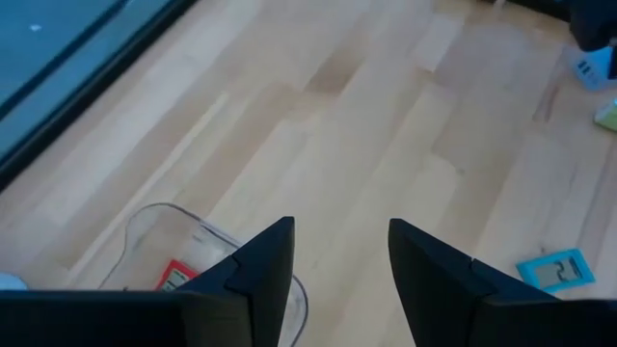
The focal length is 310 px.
Suppose you drive the end effector forward by 42 centimeters. Would you still come up short of the small display at pixel (557, 271)? True or false?
false
What planar nudge makes the fingers point straight at the small display at pixel (557, 271)? Report lengths in centimetres. Leave out the unit. Positive means right and up.
+25.1, -15.1
